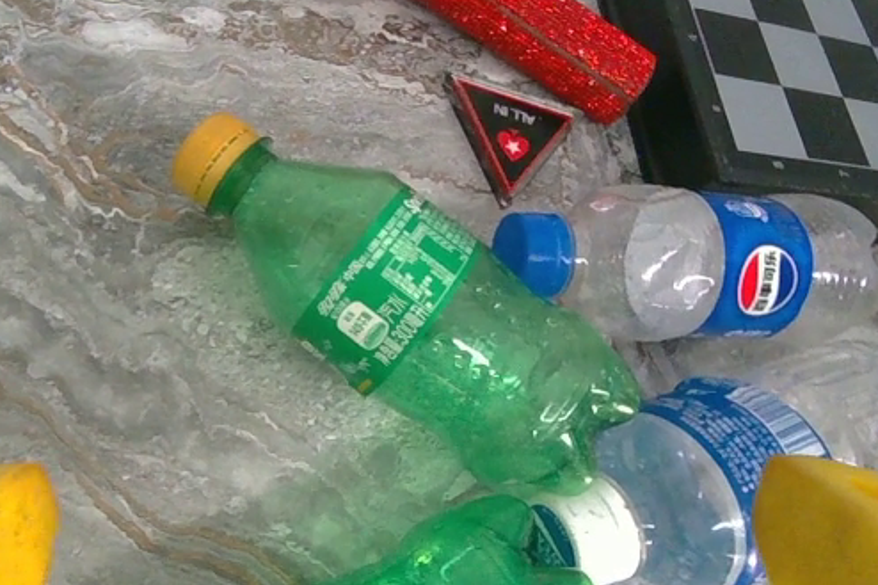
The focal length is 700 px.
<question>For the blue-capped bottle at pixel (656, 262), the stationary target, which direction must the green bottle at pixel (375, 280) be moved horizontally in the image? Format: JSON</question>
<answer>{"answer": "right"}</answer>
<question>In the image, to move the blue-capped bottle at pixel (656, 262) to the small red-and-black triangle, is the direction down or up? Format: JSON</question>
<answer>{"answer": "up"}</answer>
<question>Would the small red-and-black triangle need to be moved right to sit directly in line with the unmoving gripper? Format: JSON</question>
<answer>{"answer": false}</answer>
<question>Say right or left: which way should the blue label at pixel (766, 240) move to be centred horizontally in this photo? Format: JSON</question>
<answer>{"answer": "left"}</answer>
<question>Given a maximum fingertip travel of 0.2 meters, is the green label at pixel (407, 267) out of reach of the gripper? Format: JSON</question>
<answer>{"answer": false}</answer>
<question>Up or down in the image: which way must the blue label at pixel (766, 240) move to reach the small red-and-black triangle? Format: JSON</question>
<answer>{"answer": "up"}</answer>
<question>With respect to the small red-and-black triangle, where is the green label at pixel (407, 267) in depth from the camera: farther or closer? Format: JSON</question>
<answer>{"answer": "closer"}</answer>
